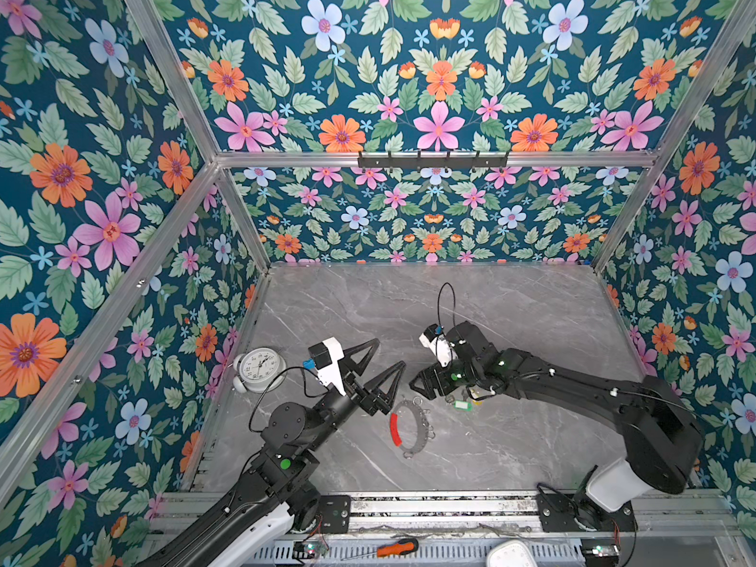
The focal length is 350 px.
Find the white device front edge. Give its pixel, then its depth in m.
(510, 552), 0.687 m
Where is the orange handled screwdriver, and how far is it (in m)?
(404, 546), 0.703 m
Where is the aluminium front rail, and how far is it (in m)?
(493, 512), 0.768 m
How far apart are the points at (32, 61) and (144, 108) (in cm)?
20.8
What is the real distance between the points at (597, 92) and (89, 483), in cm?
131.3
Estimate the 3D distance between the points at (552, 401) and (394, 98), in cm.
74.9
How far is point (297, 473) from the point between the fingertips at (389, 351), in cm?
24.1
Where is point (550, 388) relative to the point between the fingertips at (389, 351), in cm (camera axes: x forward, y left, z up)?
-8.0, -26.1, -4.6
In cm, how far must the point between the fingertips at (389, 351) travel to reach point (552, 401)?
28.7
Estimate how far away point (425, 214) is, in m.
1.117
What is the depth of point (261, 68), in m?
0.787
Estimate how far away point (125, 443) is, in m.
0.696
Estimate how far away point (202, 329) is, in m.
0.942
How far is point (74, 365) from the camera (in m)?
0.550
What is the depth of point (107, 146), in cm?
64.6
